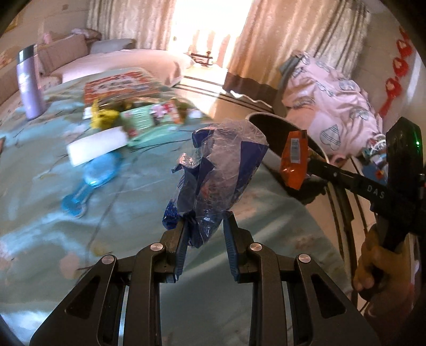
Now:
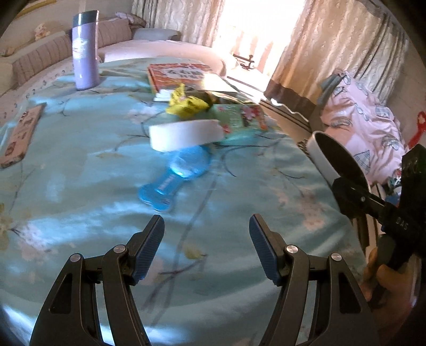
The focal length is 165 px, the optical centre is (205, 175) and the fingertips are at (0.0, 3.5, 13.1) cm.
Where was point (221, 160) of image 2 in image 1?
[132, 163]
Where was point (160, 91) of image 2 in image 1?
[86, 109]
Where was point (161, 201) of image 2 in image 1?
[75, 208]
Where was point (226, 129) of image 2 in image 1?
[132, 132]
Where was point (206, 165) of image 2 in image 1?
[115, 171]
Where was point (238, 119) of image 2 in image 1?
[147, 120]
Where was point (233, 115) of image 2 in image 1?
[141, 117]
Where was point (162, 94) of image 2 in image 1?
[87, 111]
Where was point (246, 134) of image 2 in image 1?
[160, 131]
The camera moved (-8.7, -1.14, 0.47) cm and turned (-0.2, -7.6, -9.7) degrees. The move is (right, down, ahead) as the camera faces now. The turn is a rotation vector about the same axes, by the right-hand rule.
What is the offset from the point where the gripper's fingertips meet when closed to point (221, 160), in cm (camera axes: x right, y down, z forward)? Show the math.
Same point in image 1: (132, 163)
Lens distortion: too large to triangulate
Depth by eye ≈ 21.4 cm
Right of the camera = (x − centre x) × depth / focal length = (221 − 205) × 21.4 / 165 = 2.1 cm
Down from the camera = (y − centre y) × depth / focal length = (160 − 175) × 21.4 / 165 = -1.9 cm
From the fingertips = (right, down, depth) − fingertips = (2.1, -1.9, 21.4) − (0.0, 3.5, 13.1) = (2.1, -5.4, 8.3) cm
Between the fingers? no
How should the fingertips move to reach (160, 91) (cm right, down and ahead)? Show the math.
Same point in image 1: (86, 109)
Lens distortion: too large to triangulate
Depth by eye ≈ 24.8 cm
Right of the camera ≈ -7.6 cm
Down from the camera ≈ -14.2 cm
From the fingertips = (right, down, depth) − fingertips = (-7.6, -14.2, 24.8) − (0.0, 3.5, 13.1) = (-7.6, -17.7, 11.7) cm
Between the fingers? no
